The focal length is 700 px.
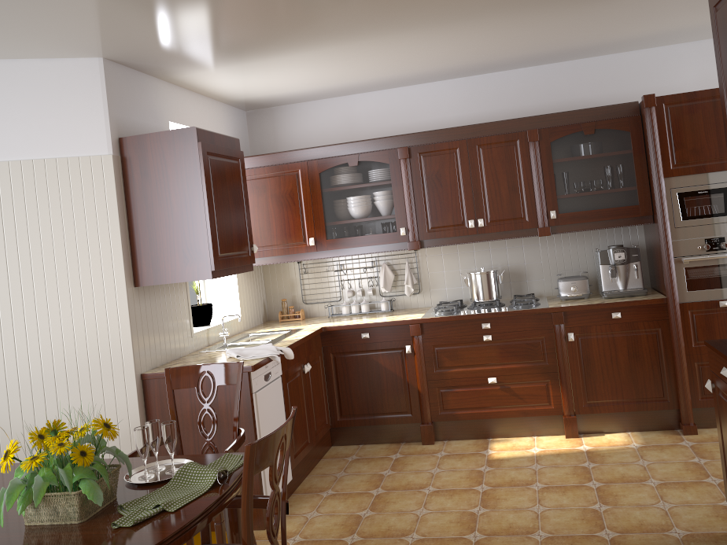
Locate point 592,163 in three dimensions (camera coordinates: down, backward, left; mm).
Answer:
(-693, -4352, -1456)

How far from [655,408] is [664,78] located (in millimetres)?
2196

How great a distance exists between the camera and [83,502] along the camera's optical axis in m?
1.81

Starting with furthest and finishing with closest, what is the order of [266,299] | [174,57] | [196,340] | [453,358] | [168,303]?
[266,299] → [453,358] → [196,340] → [168,303] → [174,57]

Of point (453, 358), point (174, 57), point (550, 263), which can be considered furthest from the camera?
point (550, 263)

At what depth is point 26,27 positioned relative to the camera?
9.64ft

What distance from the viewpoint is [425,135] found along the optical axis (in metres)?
4.59

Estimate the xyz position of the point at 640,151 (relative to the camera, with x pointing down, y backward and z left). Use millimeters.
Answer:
(-756, -4278, -1730)

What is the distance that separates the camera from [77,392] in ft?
11.5

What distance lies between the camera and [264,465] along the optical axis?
174 cm

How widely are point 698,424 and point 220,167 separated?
10.5 feet

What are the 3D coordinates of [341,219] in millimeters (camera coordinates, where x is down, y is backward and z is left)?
(-362, -4754, 153)

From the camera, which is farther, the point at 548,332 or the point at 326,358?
the point at 326,358

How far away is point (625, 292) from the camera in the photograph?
14.3 feet

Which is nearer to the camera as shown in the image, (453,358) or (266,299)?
(453,358)

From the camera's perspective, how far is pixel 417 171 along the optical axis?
4604 mm

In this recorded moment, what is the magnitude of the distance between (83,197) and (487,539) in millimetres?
2509

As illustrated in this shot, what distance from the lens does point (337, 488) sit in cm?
399

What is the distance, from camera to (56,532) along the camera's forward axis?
1769 millimetres

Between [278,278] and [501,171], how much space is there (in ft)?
6.30

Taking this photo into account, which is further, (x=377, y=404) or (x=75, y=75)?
(x=377, y=404)

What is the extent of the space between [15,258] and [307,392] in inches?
71.9

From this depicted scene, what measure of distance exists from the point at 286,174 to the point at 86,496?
10.7 feet
